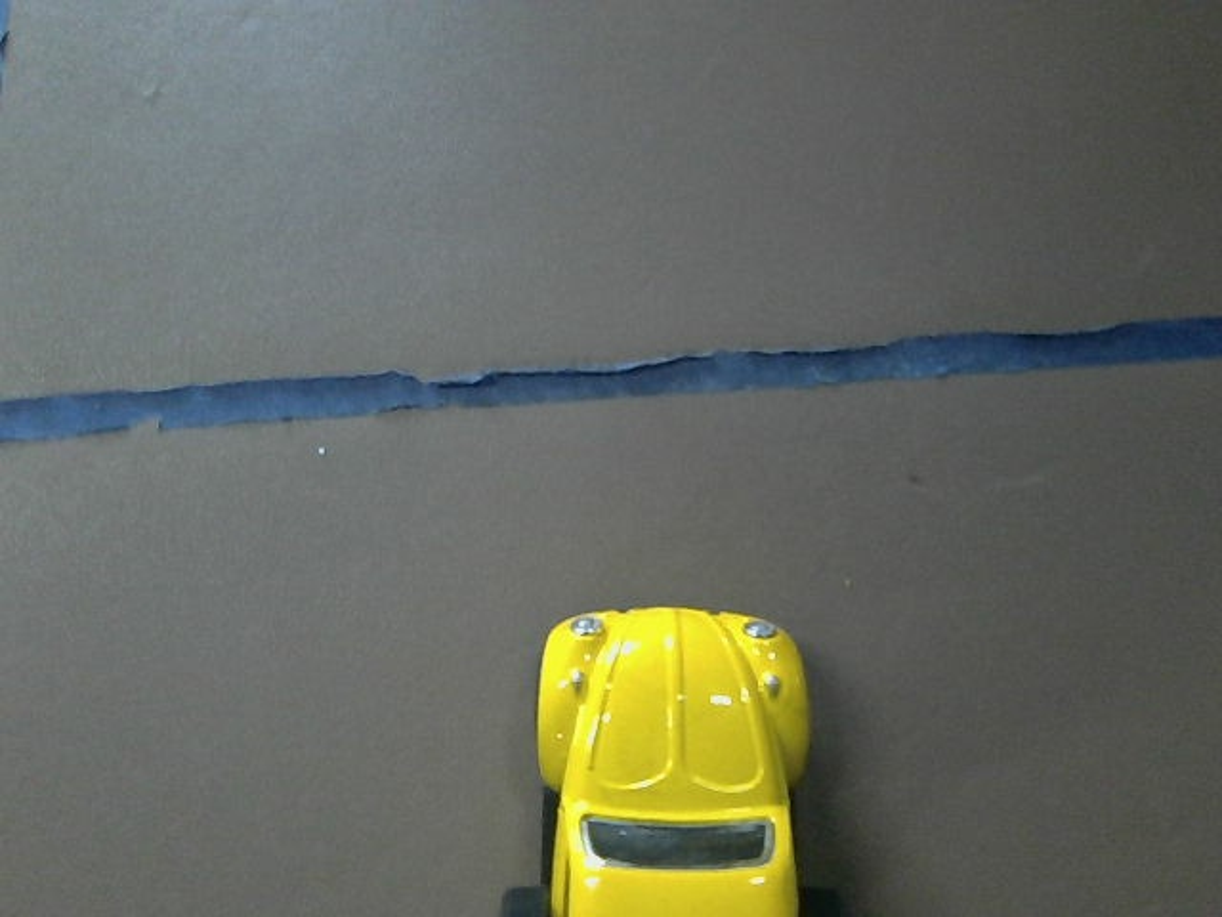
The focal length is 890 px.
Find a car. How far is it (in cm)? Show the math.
Pixel: (673, 726)
Edge pixels: (539, 758), (801, 774)
Size in pixels = √((801 - 539)² + (774 - 758)²) = 262 px
Physical size ≈ 4.2 cm
Depth = focal length · physical size / size in pixels = 890 · 4.2 / 262 = 14.3 cm
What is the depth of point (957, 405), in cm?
18.9
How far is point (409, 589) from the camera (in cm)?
17.7
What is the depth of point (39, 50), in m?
0.21
